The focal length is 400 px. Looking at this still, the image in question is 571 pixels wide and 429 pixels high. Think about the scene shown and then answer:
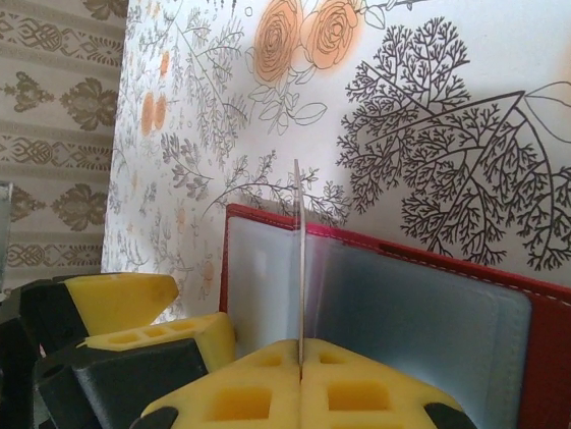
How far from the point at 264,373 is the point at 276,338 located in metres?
0.080

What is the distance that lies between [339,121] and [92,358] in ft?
0.372

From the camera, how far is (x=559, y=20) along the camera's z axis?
82mm

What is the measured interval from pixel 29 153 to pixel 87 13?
0.625 feet

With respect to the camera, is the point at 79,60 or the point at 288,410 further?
the point at 79,60

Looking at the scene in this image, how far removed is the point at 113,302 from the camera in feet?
0.776

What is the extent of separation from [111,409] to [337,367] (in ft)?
0.288

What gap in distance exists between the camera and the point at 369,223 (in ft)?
0.417

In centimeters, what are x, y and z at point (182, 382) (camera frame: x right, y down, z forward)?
(-3.6, 5.8, 14.0)

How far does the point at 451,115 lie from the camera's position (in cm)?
10.3

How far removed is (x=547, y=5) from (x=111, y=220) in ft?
1.553

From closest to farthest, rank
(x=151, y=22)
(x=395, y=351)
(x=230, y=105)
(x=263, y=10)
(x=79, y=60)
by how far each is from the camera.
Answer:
(x=395, y=351) → (x=263, y=10) → (x=230, y=105) → (x=151, y=22) → (x=79, y=60)

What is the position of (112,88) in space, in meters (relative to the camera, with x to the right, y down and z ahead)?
(-0.233, -0.170, 0.535)

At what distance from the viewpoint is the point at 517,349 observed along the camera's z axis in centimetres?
8.1

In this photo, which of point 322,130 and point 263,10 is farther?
point 263,10

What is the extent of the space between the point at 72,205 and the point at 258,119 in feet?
1.507

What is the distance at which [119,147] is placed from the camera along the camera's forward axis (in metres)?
0.453

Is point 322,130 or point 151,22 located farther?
point 151,22

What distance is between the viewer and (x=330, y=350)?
83 mm

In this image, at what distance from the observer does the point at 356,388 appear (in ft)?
0.234

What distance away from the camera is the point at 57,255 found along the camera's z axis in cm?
56.0

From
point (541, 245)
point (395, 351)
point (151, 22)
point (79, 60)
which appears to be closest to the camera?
point (541, 245)

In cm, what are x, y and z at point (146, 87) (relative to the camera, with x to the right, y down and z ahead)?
(-12.9, -11.8, 36.8)
